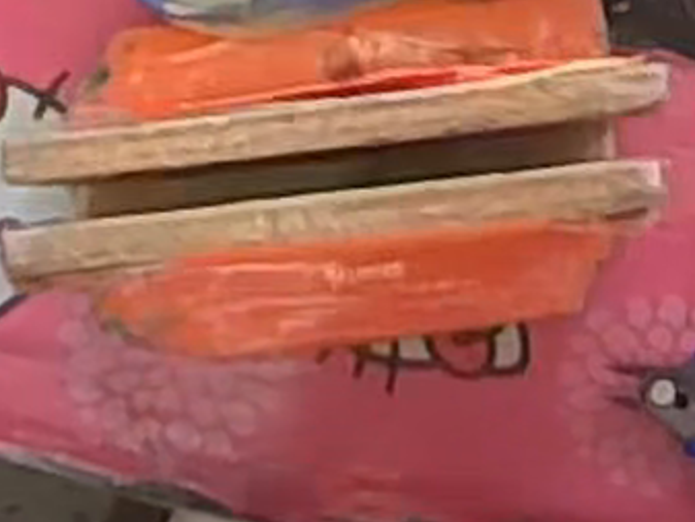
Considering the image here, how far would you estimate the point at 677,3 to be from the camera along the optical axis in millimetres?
488

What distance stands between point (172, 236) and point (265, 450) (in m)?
0.129

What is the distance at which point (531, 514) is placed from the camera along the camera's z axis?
0.497 metres

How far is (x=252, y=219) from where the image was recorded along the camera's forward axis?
0.385 metres

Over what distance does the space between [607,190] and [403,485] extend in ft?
0.493

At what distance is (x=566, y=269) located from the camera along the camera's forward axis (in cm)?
48.2

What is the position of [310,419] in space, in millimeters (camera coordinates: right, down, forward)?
(-11, 48, 496)

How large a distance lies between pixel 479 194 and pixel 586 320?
4.97 inches

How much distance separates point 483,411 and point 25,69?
0.171m

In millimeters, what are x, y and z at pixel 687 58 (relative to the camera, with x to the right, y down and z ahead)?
(105, -63, 489)

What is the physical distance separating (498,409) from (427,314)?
38 millimetres

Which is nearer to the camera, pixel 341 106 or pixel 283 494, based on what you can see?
pixel 341 106

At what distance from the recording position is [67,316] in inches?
19.55

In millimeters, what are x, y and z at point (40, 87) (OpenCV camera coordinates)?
(-90, -52, 493)

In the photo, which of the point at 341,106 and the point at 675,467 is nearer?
the point at 341,106

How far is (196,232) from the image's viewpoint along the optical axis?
0.384 m

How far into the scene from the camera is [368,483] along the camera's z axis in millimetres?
499

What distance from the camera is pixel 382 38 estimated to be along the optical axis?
1.573 feet

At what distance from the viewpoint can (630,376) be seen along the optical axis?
492mm

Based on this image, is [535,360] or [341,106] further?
[535,360]

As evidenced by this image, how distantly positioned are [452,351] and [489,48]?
0.309ft
